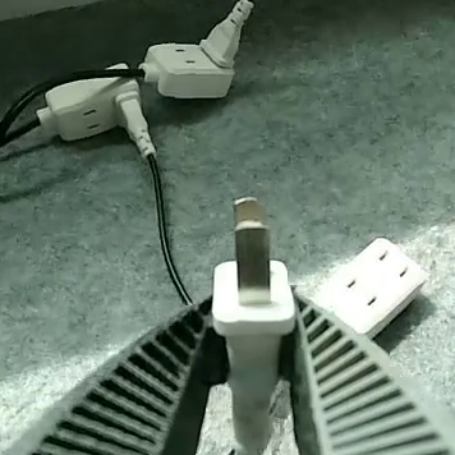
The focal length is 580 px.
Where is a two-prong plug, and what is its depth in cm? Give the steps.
Pixel: (253, 290)
Endpoints: (215, 329), (292, 329)
Apparent span = 292 - 215 = 77 px
True span ≈ 1.5 cm
Distance from the camera = focal length × true span / apparent span = 580 × 1.5 / 77 = 11.3 cm
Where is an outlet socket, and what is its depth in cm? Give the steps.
Pixel: (372, 285)
Endpoints: (347, 263), (396, 313)
Apparent span = √((396 - 347)² + (313 - 263)²) = 70 px
True span ≈ 3.1 cm
Distance from the camera = focal length × true span / apparent span = 580 × 3.1 / 70 = 25.7 cm
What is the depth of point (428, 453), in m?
0.080
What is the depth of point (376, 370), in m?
0.097
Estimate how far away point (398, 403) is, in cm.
8.9
